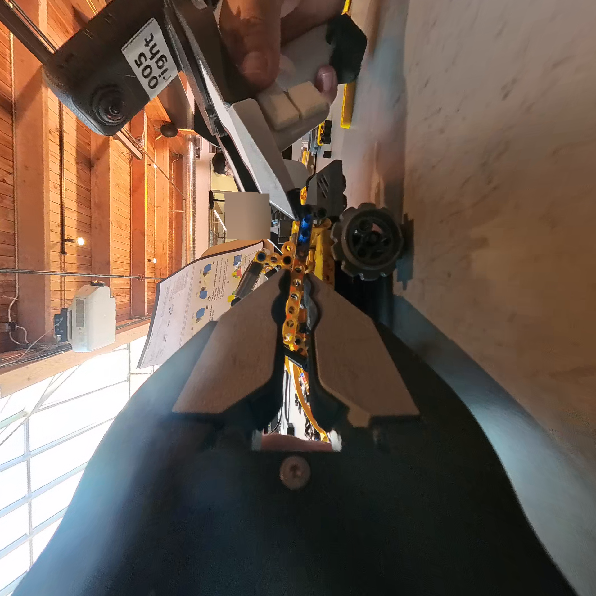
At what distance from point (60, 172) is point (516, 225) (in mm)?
4957

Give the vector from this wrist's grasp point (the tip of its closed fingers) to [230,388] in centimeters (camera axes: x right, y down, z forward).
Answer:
(-1.9, 4.0, -8.2)

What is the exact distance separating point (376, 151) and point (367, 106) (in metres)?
0.048

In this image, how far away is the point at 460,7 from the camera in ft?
0.332

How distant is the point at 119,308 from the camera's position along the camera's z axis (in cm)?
488.1

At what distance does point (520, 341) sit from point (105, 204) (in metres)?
5.325

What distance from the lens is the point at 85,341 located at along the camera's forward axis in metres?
2.763

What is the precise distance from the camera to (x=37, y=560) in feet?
0.139

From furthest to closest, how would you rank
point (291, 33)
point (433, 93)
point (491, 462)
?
1. point (291, 33)
2. point (433, 93)
3. point (491, 462)

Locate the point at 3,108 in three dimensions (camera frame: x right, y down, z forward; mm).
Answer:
(-3104, -2001, 2636)

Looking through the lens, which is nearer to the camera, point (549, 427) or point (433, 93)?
point (549, 427)

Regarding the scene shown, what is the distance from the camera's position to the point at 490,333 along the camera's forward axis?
0.083m

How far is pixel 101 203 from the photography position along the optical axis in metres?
4.040

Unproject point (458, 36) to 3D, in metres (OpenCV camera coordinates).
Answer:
(0.065, -0.107, 0.102)

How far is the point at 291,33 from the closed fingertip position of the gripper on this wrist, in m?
0.154

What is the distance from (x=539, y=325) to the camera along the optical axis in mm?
69

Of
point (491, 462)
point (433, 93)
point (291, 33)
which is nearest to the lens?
point (491, 462)

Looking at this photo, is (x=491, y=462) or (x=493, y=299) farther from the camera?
(x=493, y=299)

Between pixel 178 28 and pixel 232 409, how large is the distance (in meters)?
0.202

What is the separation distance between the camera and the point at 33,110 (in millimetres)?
2768

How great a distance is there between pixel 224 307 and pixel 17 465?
713.3 cm

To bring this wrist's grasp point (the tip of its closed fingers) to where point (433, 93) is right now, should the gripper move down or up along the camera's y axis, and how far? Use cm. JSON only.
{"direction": "up", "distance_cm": 8.0}

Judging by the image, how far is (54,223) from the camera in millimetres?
3302

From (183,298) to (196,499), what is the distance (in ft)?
2.354

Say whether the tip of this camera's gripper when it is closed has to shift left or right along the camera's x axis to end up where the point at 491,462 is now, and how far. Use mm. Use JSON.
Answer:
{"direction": "right", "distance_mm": 43}

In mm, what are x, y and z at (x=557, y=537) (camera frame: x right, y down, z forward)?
(65, 60, 63)
